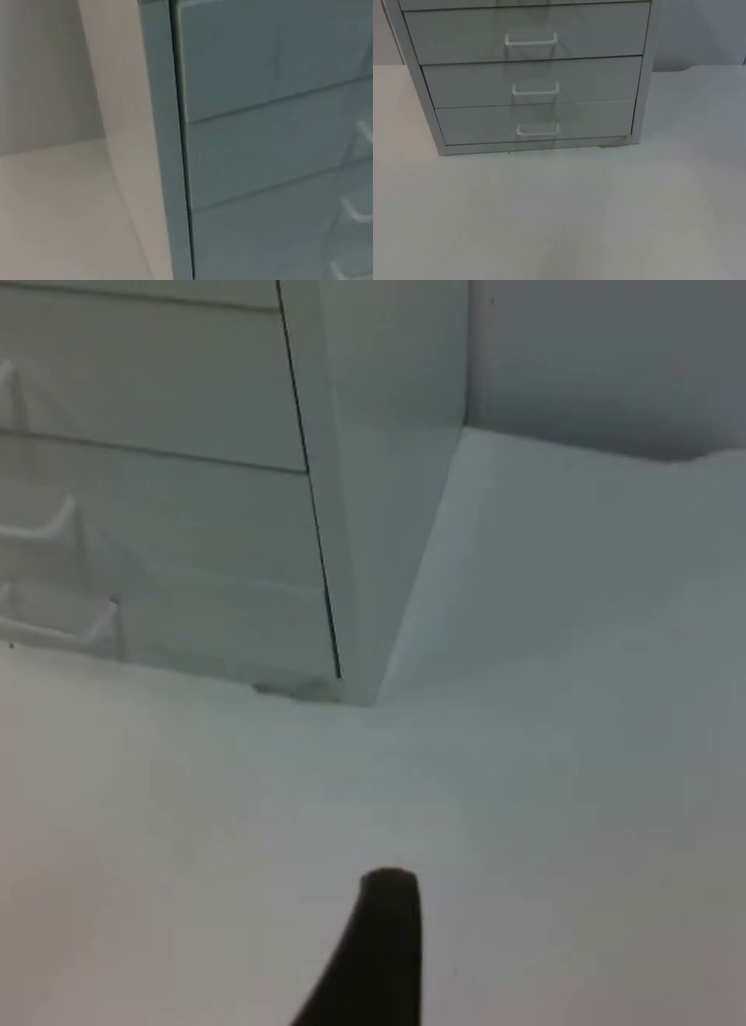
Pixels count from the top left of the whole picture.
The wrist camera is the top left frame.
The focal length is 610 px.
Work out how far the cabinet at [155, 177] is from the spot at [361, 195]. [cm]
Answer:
I get 17.5 cm.
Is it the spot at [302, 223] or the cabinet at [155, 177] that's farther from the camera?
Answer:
The spot at [302, 223] is farther.
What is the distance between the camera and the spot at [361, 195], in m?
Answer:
It's about 0.476 m away.
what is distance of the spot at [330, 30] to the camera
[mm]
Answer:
352 mm.
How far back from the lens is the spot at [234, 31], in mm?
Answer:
Depth: 329 mm.
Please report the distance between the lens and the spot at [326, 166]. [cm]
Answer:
The depth is 43.6 cm.
